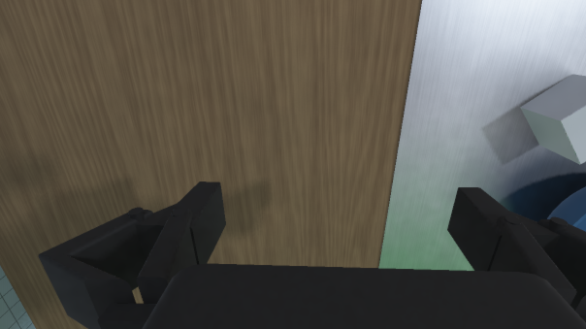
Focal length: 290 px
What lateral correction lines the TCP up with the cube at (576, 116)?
169 mm right
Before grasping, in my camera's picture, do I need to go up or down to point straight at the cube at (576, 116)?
up
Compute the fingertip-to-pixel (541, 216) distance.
264 mm
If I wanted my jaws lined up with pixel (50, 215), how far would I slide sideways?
278 mm left
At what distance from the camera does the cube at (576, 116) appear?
196 mm
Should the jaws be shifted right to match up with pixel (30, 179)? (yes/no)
no
